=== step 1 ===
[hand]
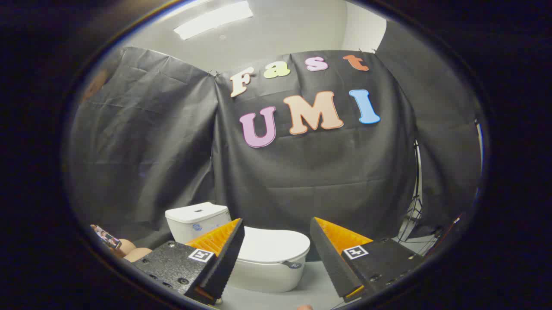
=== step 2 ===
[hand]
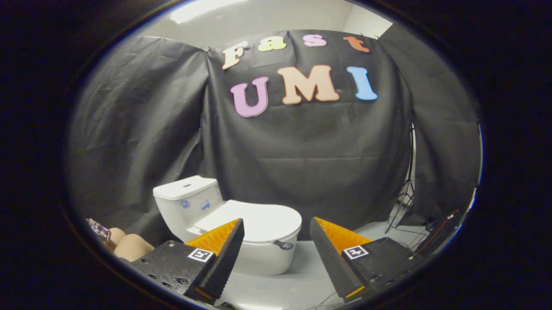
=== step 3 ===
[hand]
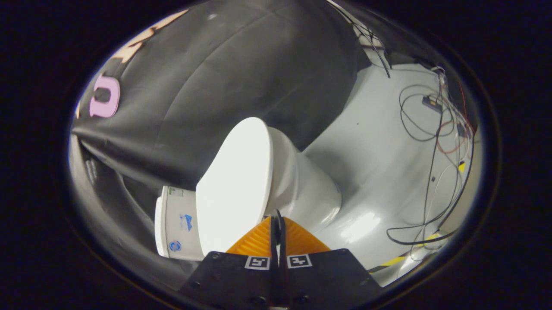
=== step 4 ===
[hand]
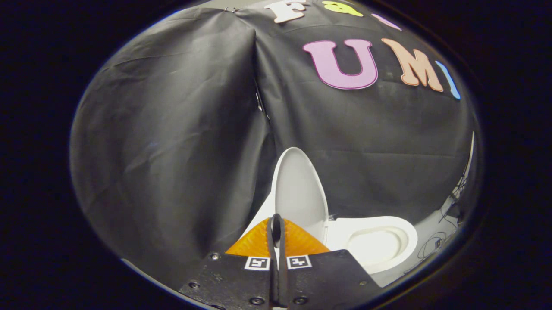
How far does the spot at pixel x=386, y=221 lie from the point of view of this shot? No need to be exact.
About 0.41 metres.

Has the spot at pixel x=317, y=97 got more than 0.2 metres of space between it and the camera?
Yep.

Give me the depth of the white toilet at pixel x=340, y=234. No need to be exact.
About 0.46 metres.

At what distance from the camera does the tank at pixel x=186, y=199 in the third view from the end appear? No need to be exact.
About 0.48 metres.

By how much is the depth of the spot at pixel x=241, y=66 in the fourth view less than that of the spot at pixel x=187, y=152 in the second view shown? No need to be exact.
0.35 metres.

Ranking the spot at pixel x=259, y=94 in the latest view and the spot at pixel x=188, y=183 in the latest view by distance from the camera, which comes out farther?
The spot at pixel x=259, y=94 in the latest view.

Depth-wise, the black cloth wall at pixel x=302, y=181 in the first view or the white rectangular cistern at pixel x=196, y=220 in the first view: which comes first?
The white rectangular cistern.

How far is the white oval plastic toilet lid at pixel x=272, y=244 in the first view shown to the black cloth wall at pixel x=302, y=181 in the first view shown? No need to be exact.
About 0.45 metres.

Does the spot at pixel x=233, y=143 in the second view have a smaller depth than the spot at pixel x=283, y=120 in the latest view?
Nope.

